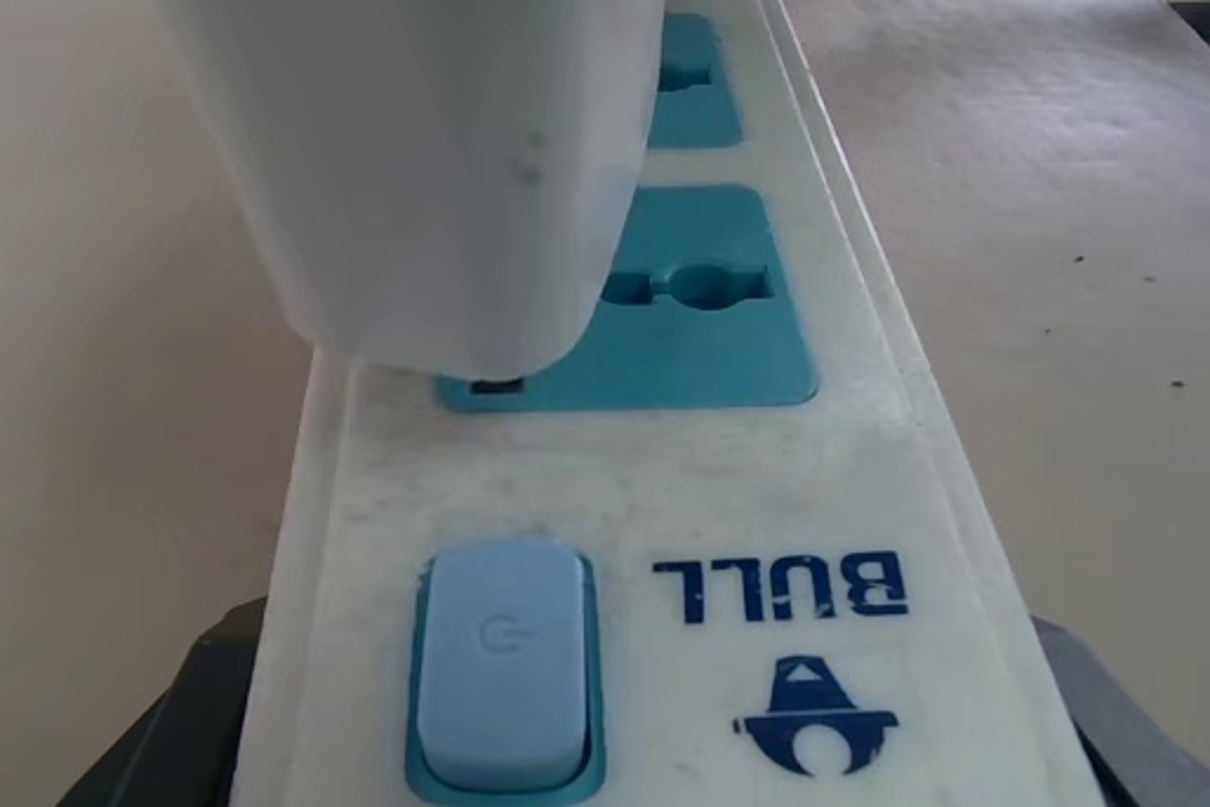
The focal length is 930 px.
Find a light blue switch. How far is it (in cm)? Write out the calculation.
Pixel: (500, 714)
Opposite edges: (420, 665), (587, 665)
Span in the image = 587 - 420 = 167 px
Actual span ≈ 1.1 cm
Distance = focal length · actual span / span in the image = 930 · 1.1 / 167 = 6.1 cm
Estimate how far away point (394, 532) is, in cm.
7.2
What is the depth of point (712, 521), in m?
0.071
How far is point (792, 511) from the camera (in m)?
0.072
